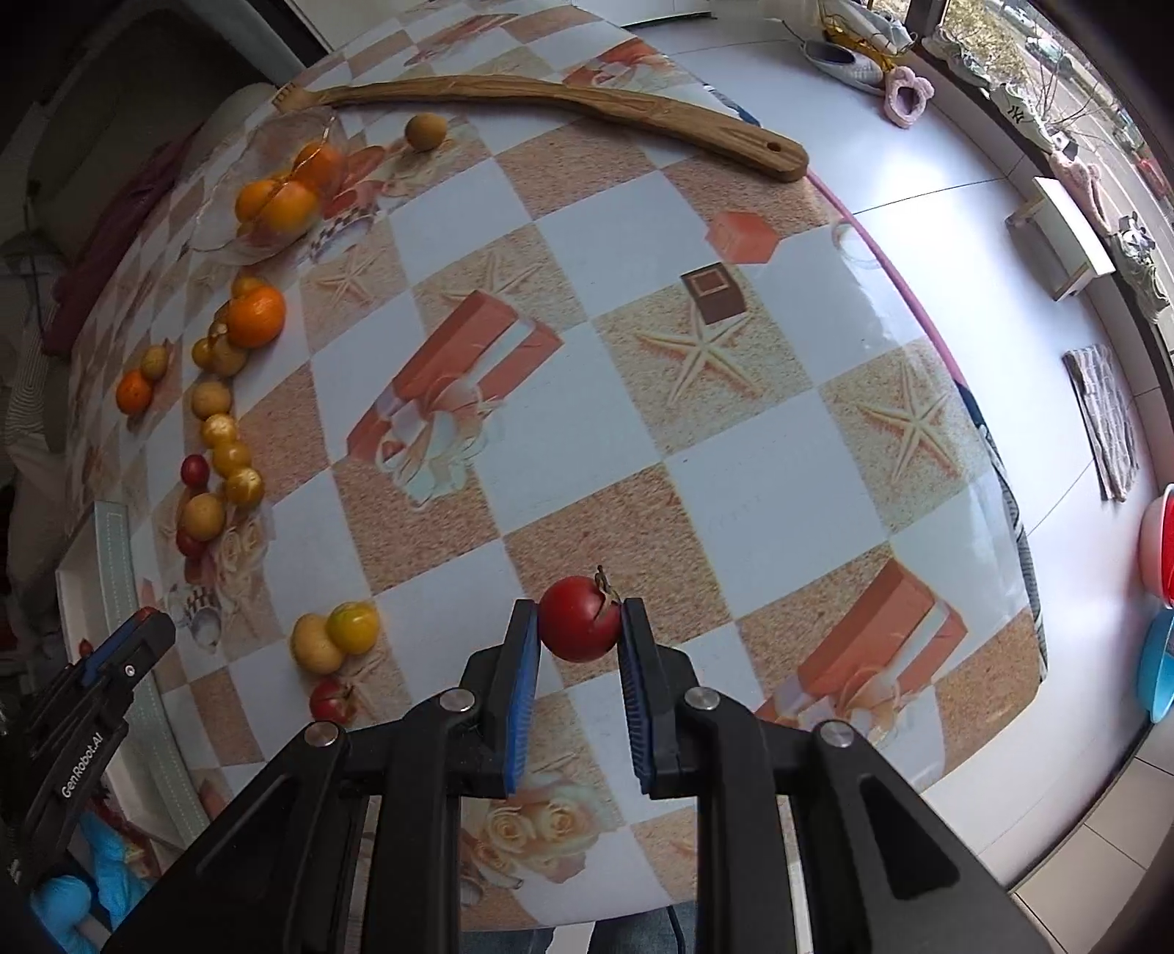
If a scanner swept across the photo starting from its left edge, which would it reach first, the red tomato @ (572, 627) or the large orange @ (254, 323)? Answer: the large orange
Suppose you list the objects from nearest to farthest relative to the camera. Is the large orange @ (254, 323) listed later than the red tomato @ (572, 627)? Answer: yes
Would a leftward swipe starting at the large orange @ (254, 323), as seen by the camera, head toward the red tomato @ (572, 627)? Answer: no
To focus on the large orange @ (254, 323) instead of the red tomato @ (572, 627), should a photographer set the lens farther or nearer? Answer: farther
